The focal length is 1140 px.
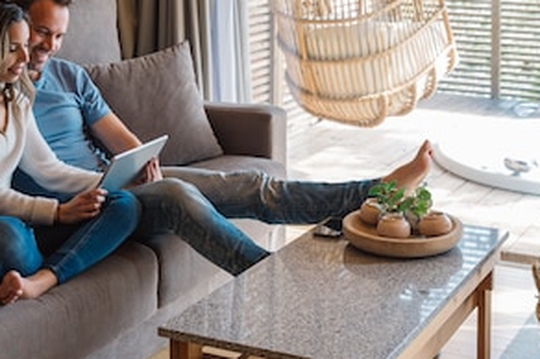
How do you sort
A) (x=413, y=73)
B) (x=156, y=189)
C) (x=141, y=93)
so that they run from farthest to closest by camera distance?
(x=413, y=73)
(x=141, y=93)
(x=156, y=189)

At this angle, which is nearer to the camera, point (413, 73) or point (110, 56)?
point (110, 56)

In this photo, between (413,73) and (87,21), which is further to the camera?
(413,73)

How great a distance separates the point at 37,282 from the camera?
2.62 meters

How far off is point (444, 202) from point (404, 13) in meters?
0.79

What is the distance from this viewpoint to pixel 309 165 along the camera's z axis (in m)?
5.33

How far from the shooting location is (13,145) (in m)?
2.91

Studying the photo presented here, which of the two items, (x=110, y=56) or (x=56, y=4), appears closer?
(x=56, y=4)

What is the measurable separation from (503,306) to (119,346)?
1.24 m

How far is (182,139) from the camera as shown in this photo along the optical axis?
3.60 meters

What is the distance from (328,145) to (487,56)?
1.62 m

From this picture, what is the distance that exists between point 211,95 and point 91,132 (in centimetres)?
99

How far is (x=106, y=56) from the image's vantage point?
12.1 ft

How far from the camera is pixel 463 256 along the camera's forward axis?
8.91 ft

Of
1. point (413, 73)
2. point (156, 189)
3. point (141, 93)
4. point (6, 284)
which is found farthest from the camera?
point (413, 73)

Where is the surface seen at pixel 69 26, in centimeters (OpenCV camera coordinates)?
(-62, -47, 353)

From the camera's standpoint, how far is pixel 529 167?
5.06m

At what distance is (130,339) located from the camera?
308 cm

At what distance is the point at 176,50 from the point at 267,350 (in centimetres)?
176

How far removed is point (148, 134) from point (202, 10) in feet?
2.58

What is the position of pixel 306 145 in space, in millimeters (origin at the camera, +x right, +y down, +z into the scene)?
(181, -172, 5732)

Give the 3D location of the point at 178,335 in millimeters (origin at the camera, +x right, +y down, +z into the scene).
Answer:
(-181, 308, 2283)

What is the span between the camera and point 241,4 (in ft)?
14.4
